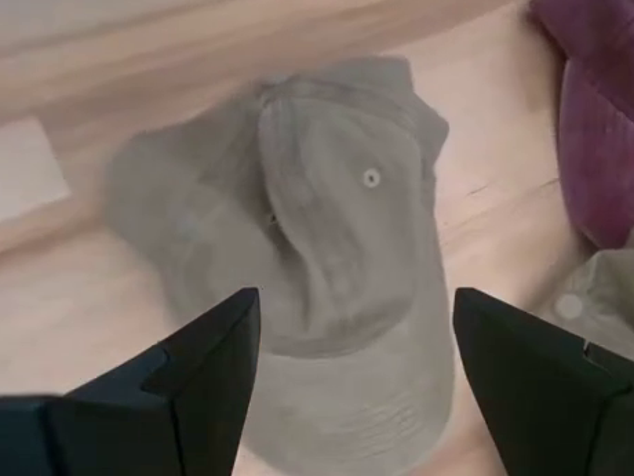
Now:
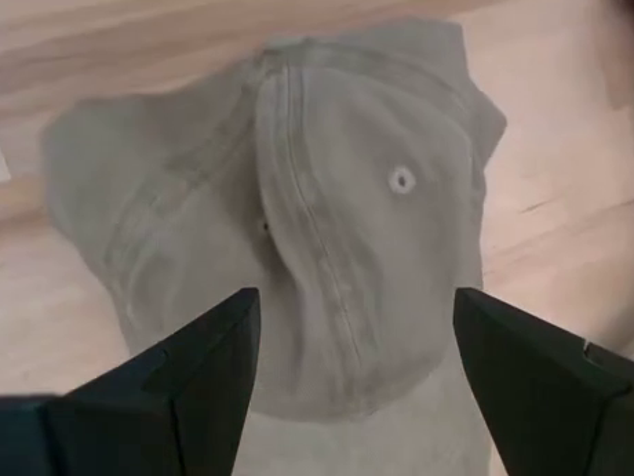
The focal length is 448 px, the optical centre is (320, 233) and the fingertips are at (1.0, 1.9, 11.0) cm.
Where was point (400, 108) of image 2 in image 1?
[366, 126]
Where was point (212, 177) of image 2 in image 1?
[230, 183]
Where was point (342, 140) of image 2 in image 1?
[326, 151]
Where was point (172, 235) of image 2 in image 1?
[207, 229]
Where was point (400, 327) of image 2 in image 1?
[378, 283]
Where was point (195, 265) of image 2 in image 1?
[226, 249]
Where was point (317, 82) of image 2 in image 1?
[303, 109]
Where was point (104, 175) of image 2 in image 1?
[157, 190]
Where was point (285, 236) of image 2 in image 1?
[290, 224]
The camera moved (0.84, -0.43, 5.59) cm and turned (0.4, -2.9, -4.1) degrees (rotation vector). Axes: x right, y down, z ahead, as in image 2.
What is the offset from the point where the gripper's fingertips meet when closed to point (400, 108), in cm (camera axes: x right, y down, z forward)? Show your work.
Same point in image 1: (366, 126)
Lens distortion: small
With the camera's turn undone = (366, 126) rotated by (-0.4, 2.9, 4.1) degrees = (396, 133)
Shift in y = 133 - 108 = 25 px
Pixels from centre = 133 - 233 = -100 px
Depth = (focal length · move down - pixels from centre · move ahead) / shift = (448 · (-0.43) - (-100) · 5.59) / 25 = (-192.64 - (-559)) / 25 = 366.36 / 25 = 14.7 cm
Right of the camera = (x - centre x) · depth / focal length = (400 - 320) · 14.7 / 448 = 2.6 cm
Down from the camera = (y - centre y) · depth / focal length = (108 - 233) · 14.7 / 448 = -4.1 cm
From the fingertips = (right, down, depth) - fingertips = (2.6, -4.1, 14.7) - (1.0, 1.9, 11.0) = (1.6, -6.0, 3.7) cm
Would the fingertips close on that exact spot? no
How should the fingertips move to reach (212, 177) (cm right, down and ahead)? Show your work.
Same point in image 1: (230, 183)
Lens distortion: small
With the camera's turn undone = (230, 183) rotated by (-0.4, 2.9, 4.1) degrees = (257, 181)
Shift in x = 257 - 212 = 45 px
Pixels from centre = 257 - 320 = -63 px
Depth = (focal length · move right - pixels from centre · move ahead) / shift = (448 · 0.84 - (-63) · 5.59) / 45 = (376.32 - (-352.17)) / 45 = 728.49 / 45 = 16.2 cm
Right of the camera = (x - centre x) · depth / focal length = (212 - 320) · 16.2 / 448 = -3.9 cm
Down from the camera = (y - centre y) · depth / focal length = (177 - 233) · 16.2 / 448 = -2.0 cm
From the fingertips = (right, down, depth) - fingertips = (-3.9, -2.0, 16.2) - (1.0, 1.9, 11.0) = (-4.9, -3.9, 5.2) cm
Would the fingertips close on that exact spot? no
